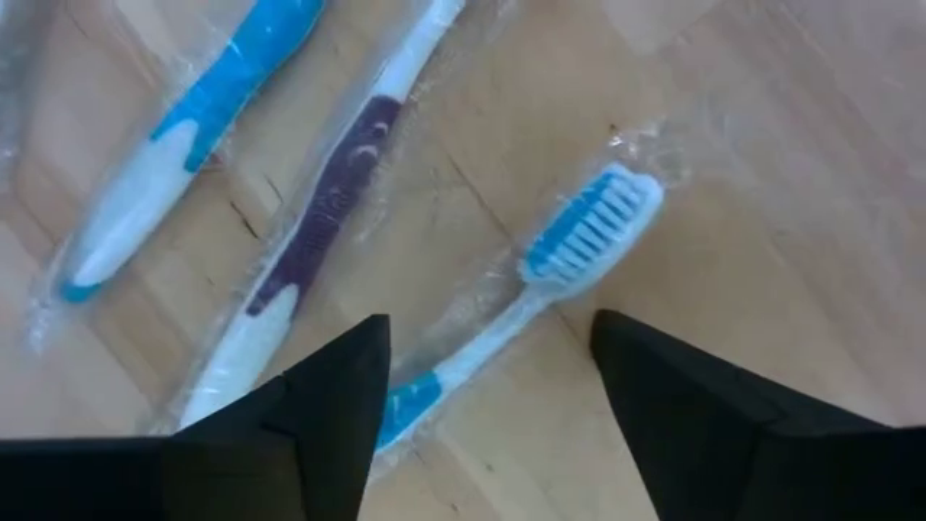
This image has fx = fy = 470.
* **the toothbrush at (146, 188) fingertip range:** 3.4in
